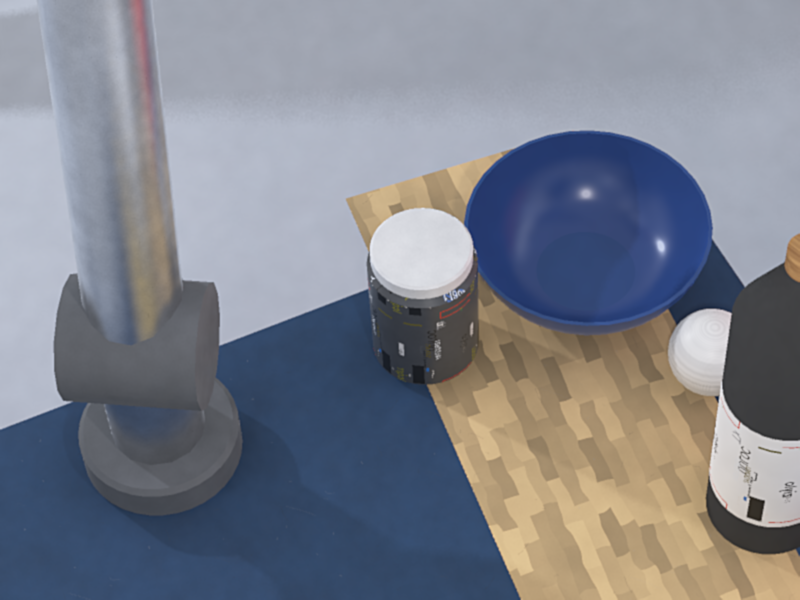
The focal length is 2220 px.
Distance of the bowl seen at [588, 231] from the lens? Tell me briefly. It's 6.0 feet away.
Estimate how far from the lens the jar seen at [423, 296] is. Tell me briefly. It's roughly 5.4 feet from the lens.
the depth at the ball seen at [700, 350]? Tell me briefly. It's roughly 5.5 feet from the lens.
